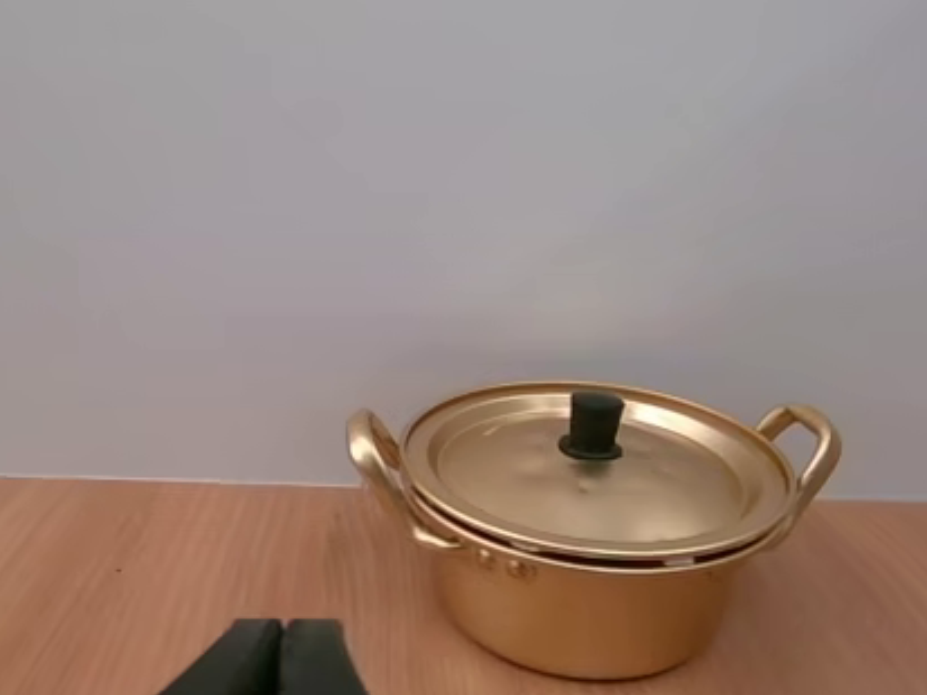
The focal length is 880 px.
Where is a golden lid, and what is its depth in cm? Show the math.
Location: (598, 471)
Edges: (402, 447), (794, 496)
Size in pixels = √((794 − 402)² + (496 − 447)²) = 395 px
Real size ≈ 16.6 cm
Depth = focal length × real size / size in pixels = 880 × 16.6 / 395 = 37.0 cm
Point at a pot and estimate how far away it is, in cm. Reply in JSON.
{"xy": [586, 516], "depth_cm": 34.1}
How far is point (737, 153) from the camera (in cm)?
43.2
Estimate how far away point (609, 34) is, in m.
0.411
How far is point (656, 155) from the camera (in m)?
0.434
